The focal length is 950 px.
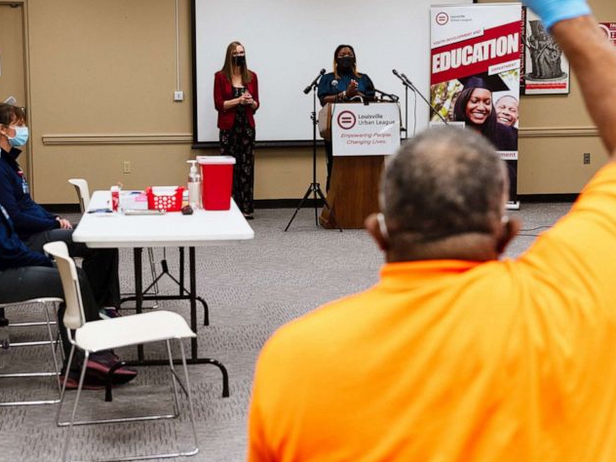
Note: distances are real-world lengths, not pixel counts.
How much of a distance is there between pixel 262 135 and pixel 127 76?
1420 mm

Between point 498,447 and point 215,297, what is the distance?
15.4 ft

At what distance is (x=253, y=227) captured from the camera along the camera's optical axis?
26.8 ft

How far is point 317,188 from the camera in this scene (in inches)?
316

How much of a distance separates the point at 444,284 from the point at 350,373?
0.13 meters

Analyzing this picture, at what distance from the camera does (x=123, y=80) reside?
9.00 m

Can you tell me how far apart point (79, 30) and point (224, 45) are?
4.53 feet

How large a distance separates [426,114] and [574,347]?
8.45 m

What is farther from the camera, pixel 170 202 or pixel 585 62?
pixel 170 202

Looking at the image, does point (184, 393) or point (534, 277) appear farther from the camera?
point (184, 393)

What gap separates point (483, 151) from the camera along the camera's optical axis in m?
1.02

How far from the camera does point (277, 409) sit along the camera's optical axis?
1023 millimetres

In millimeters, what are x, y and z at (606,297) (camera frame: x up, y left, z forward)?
(-67, -299, 973)

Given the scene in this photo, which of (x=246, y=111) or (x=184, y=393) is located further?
(x=246, y=111)

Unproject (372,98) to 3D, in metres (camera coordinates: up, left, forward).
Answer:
(1.10, -0.54, 7.93)

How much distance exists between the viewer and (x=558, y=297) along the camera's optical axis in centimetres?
97

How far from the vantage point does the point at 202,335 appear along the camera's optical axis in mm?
4787

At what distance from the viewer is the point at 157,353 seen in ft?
14.7

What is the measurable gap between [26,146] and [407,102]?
3.69 meters

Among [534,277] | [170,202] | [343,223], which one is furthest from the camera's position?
[343,223]

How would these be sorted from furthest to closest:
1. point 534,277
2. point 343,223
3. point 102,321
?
point 343,223 > point 102,321 > point 534,277

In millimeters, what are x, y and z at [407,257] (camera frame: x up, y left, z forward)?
(-29, -107, 1030)

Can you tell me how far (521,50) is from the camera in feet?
31.3
